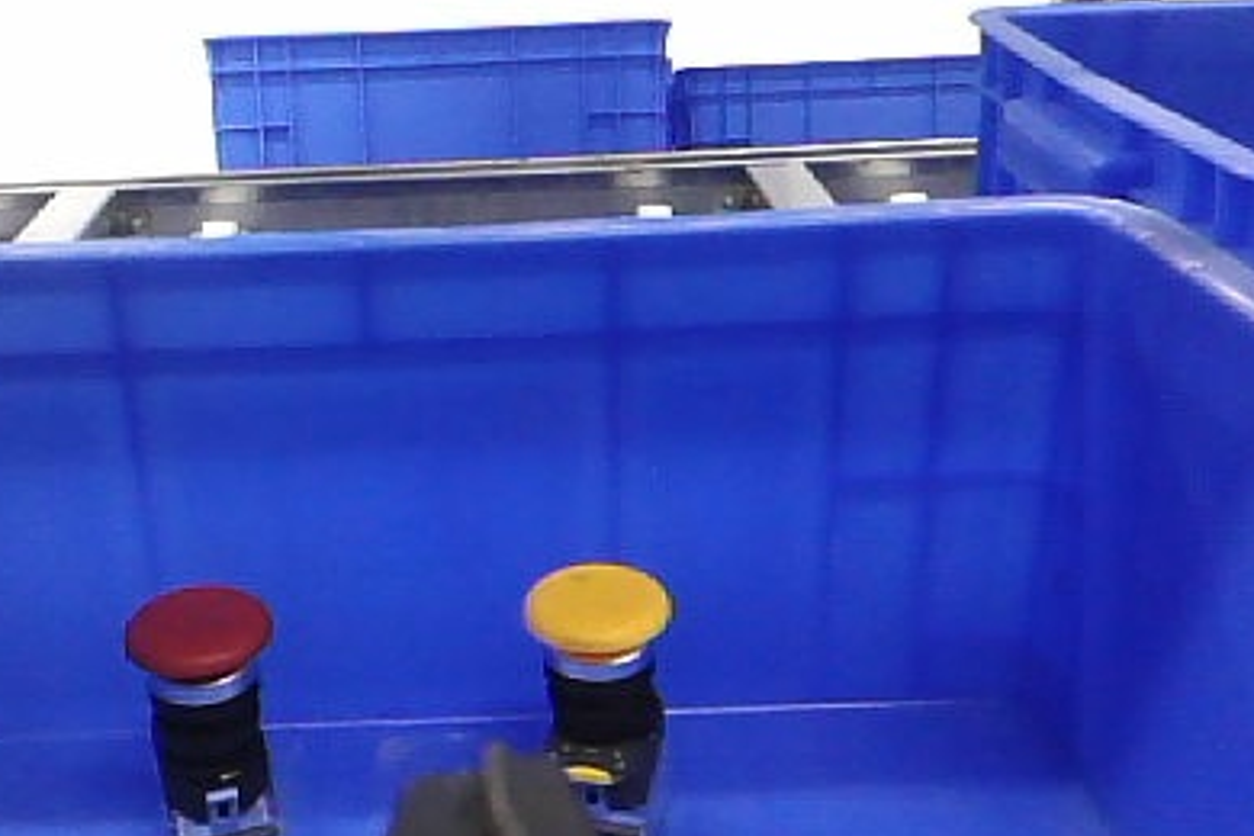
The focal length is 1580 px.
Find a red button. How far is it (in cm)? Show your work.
Position in the image: (200, 641)
Endpoints: (127, 633), (271, 633)
Size in pixels = 271 - 127 = 144 px
True size: about 3.8 cm
Distance = focal length * true size / size in pixels = 1580 * 3.8 / 144 = 41.7 cm
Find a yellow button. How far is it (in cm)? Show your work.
Position in the image: (596, 612)
Endpoints: (525, 614), (673, 614)
Size in pixels = 673 - 525 = 148 px
True size: about 3.8 cm
Distance = focal length * true size / size in pixels = 1580 * 3.8 / 148 = 40.6 cm
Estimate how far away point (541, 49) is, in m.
1.479
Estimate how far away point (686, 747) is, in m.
0.483
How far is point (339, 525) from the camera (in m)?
0.471
